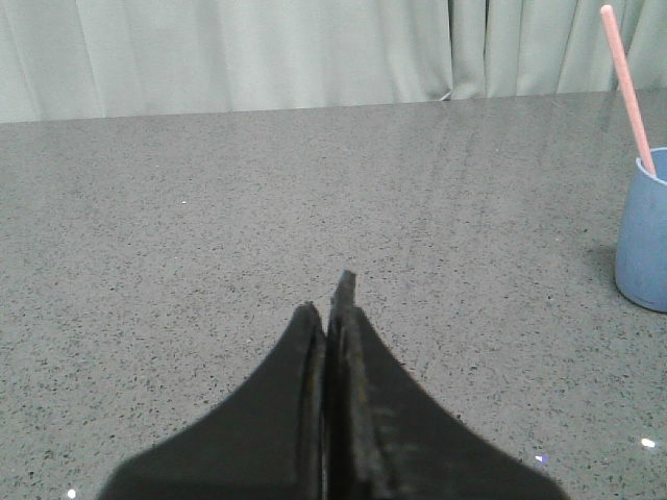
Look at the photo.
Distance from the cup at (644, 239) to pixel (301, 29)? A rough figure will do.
0.54 m
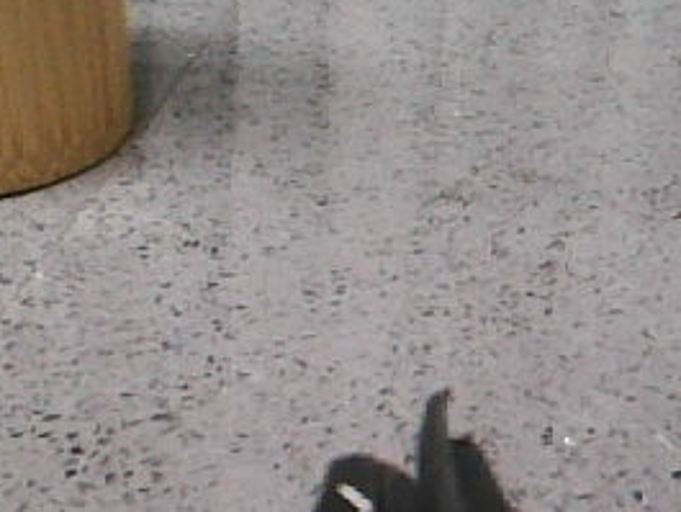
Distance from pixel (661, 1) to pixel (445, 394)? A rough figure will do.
0.23 m
